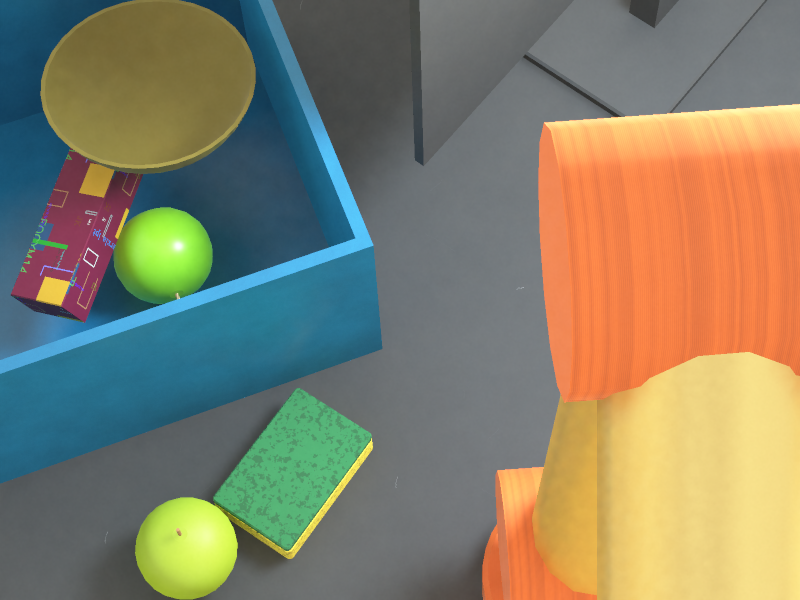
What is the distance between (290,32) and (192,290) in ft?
0.85

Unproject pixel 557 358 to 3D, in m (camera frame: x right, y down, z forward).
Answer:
(0.059, 0.022, 0.645)

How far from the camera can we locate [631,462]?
61.6 centimetres

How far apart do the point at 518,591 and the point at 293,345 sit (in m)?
0.26

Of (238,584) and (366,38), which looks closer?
(238,584)

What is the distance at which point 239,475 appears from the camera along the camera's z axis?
3.978 feet

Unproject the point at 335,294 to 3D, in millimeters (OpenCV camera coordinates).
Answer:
(-44, -4, 1170)

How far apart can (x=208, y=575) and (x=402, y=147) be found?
38.6cm

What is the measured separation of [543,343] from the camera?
4.195 feet

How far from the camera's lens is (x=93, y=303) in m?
1.30

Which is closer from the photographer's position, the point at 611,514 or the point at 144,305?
the point at 611,514

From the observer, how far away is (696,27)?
4.535 feet

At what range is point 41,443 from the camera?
1.21 meters

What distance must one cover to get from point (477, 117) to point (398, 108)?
2.50 inches

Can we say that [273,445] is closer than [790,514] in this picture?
No

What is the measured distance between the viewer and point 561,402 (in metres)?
0.82

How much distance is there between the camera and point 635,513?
616 mm
